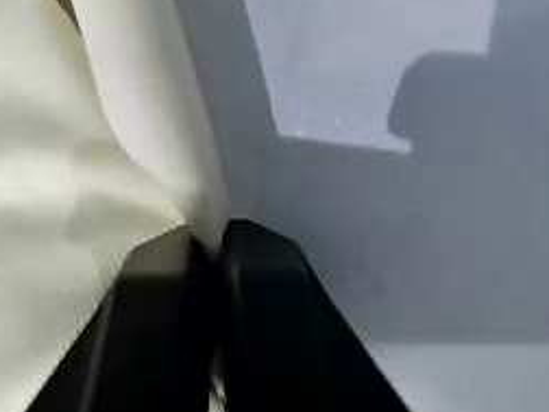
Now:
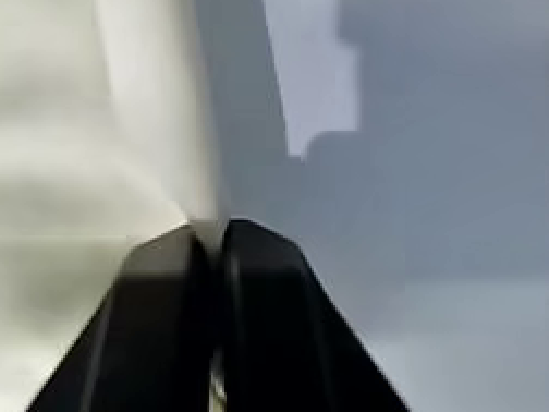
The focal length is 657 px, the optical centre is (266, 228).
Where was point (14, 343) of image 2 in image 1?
hidden
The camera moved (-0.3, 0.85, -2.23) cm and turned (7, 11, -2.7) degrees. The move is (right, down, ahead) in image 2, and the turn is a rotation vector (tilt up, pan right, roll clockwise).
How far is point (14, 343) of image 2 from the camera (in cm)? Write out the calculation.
Match in image 1: hidden, so can't triangulate
Estimated depth ≈ 11.1 cm
